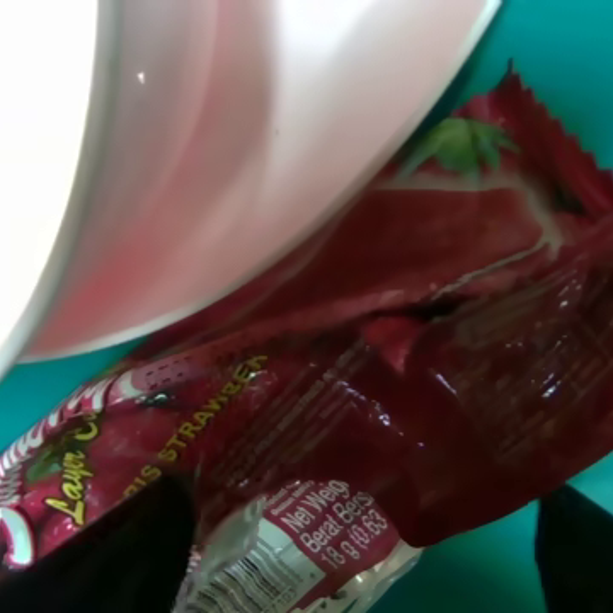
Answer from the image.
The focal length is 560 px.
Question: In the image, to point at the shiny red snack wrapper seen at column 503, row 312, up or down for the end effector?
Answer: Up, in the image.

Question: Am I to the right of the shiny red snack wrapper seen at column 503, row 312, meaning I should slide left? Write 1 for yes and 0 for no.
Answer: 0

